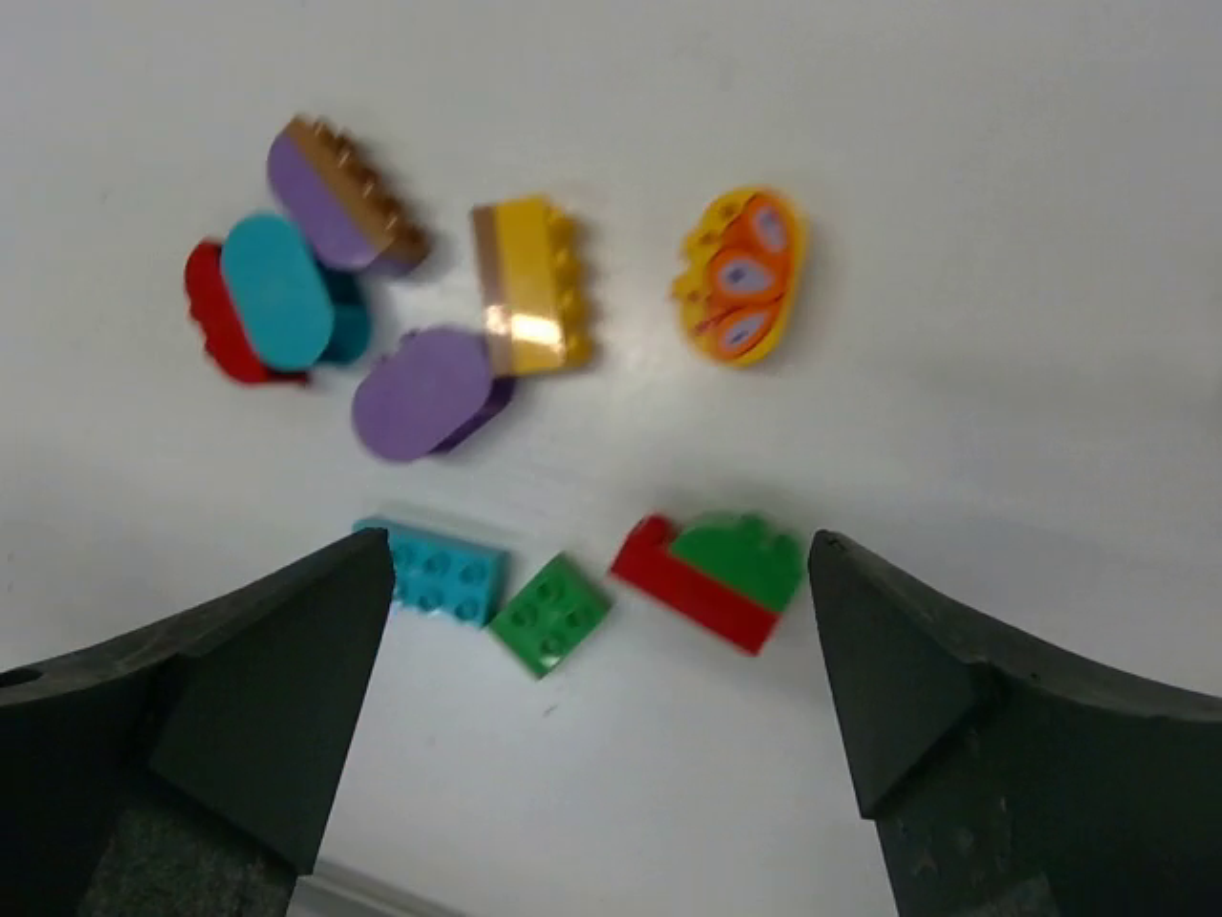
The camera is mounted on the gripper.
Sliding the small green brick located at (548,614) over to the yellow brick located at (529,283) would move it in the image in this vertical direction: up.
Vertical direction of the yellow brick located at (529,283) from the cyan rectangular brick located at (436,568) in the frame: up
